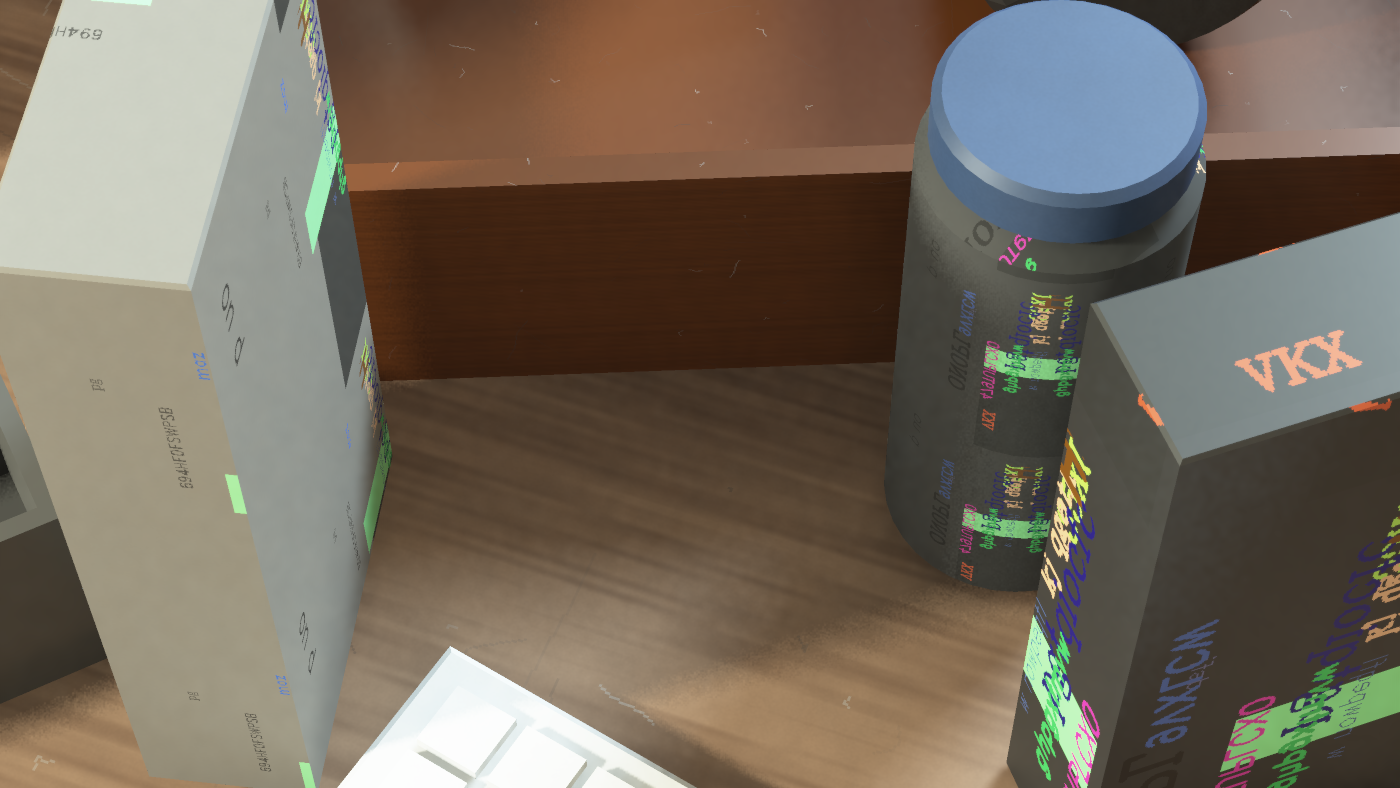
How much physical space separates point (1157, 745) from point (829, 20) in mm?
272

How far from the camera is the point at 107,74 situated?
50.9 centimetres

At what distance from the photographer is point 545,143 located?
74.4 cm

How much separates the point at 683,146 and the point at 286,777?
0.209m

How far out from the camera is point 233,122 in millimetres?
502

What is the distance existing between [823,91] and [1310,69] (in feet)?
0.433

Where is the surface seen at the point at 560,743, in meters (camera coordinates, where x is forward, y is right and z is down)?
(0.628, -0.031, 0.078)

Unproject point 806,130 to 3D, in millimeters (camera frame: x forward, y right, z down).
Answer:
(746, 28, -70)

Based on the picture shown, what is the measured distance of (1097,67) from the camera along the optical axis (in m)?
0.565

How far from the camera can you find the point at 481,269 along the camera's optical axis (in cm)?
66.7

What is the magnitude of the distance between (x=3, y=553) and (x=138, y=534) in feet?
0.231

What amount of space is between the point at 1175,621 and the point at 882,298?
0.583 ft

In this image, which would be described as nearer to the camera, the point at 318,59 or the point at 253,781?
the point at 318,59

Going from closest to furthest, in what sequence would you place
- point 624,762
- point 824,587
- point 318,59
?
point 318,59 < point 624,762 < point 824,587

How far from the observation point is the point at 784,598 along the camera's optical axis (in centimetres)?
66.6

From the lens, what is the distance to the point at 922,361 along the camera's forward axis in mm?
609

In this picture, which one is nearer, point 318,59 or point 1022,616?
point 318,59

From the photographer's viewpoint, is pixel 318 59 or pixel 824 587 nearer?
pixel 318 59

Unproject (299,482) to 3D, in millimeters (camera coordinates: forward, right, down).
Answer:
(584, -83, 18)

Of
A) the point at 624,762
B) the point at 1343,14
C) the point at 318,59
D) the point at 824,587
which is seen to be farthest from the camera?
the point at 1343,14

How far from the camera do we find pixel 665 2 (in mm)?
773

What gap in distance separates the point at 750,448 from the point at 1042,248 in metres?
0.149

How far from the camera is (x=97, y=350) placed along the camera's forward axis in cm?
50.0
